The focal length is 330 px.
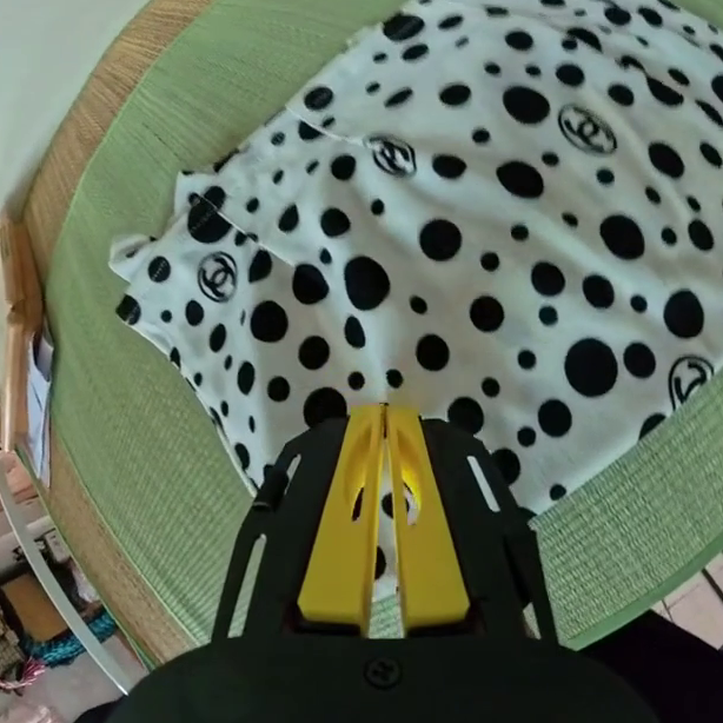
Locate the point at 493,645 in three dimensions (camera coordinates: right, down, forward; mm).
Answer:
(23, 49, 40)

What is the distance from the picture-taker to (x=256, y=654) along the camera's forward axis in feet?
0.14

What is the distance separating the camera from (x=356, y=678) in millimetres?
38

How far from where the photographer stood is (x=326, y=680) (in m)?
0.04

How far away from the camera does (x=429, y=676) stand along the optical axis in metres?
0.04

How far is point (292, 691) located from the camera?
35 mm

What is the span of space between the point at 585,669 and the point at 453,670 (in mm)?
25

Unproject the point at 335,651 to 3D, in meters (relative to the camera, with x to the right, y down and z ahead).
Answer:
(-0.006, 0.049, 0.042)

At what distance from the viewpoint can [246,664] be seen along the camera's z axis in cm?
4.0

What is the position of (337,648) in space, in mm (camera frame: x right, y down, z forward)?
(-5, 49, 43)

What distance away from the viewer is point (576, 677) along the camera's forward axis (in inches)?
1.24

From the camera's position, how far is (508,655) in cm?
3.8

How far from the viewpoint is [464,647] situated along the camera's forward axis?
0.04m
